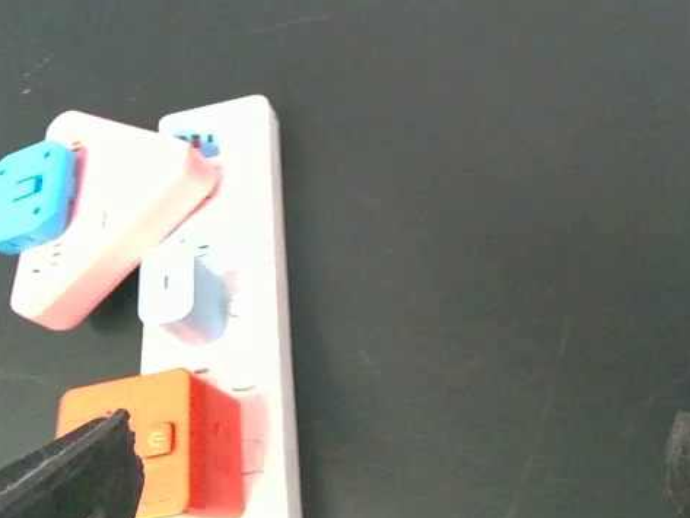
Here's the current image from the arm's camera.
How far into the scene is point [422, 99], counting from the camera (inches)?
15.9 in or so.
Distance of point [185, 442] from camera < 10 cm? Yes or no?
no
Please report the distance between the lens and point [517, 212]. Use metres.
About 0.348 m.
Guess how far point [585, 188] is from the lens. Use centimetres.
34.5 cm.
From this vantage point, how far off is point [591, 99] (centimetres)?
Roughly 37.3 cm.
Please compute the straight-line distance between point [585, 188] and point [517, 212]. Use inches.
Estimated: 1.8 in.
